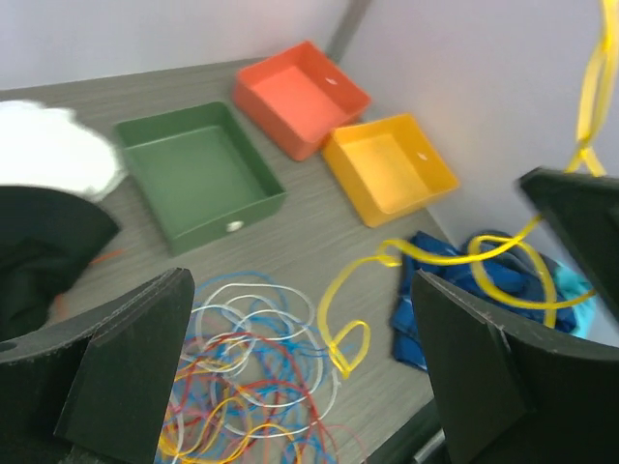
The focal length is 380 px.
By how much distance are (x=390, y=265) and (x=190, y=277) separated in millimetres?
542

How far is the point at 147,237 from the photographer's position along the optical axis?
1.731 feet

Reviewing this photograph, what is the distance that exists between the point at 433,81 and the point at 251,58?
36.1cm

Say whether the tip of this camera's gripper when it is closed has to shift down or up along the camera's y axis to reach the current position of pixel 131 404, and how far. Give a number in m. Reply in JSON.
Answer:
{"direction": "down", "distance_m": 0.026}

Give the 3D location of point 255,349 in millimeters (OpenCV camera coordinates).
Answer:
(-73, 155, 509)

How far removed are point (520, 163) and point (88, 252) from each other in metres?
0.659

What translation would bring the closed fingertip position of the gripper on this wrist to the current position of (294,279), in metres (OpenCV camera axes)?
(-0.021, 0.051, 0.430)

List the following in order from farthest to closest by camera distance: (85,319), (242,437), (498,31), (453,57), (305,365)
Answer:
(453,57)
(498,31)
(305,365)
(242,437)
(85,319)

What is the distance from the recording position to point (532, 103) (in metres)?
0.588

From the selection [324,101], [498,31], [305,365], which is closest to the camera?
[305,365]

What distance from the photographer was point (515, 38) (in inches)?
22.69

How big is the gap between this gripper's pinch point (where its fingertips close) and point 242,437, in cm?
38.9

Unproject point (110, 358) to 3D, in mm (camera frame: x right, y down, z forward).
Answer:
(-46, 29, 87)

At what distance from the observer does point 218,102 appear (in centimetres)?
60.7

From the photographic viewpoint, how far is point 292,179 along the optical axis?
2.180 ft

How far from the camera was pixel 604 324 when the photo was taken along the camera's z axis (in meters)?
0.605

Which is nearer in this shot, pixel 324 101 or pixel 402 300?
pixel 402 300

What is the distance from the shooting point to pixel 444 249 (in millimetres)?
640

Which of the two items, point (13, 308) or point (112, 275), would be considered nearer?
point (13, 308)

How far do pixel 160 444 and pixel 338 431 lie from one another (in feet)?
0.729

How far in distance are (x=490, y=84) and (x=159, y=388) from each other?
687mm

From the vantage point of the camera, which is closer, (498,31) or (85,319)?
(85,319)

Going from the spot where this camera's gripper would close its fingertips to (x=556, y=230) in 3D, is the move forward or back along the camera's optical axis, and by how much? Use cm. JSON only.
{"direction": "forward", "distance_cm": 2.4}

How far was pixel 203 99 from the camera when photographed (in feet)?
2.214

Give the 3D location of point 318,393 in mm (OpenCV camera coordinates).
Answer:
(11, 217, 515)

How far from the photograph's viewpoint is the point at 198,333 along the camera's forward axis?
0.492m

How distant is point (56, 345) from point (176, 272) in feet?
0.200
